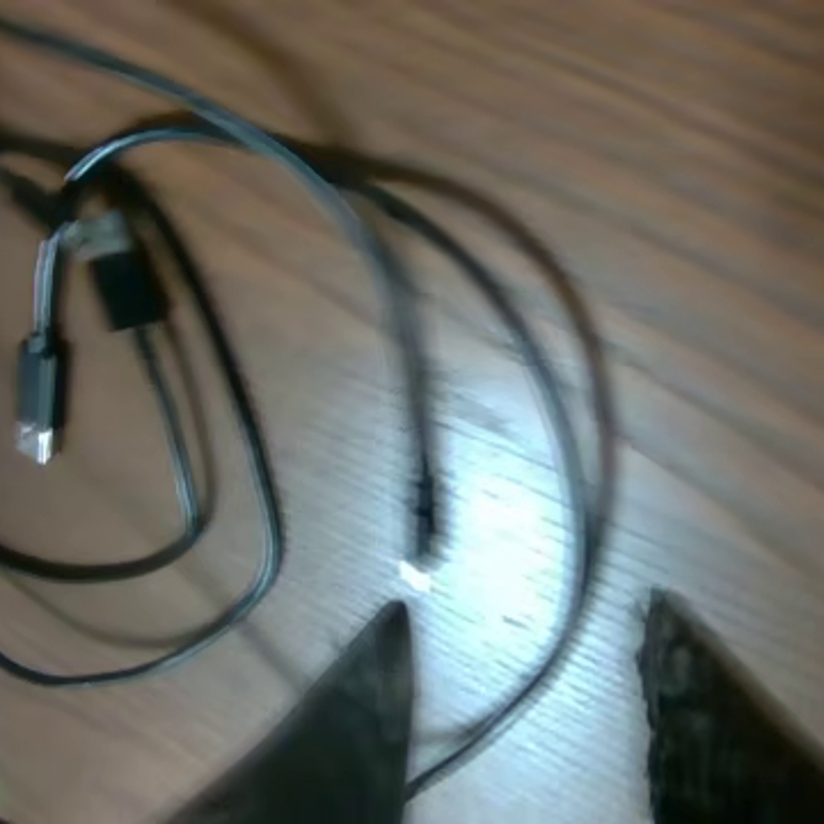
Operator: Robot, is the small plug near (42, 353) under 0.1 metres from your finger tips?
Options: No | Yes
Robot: No
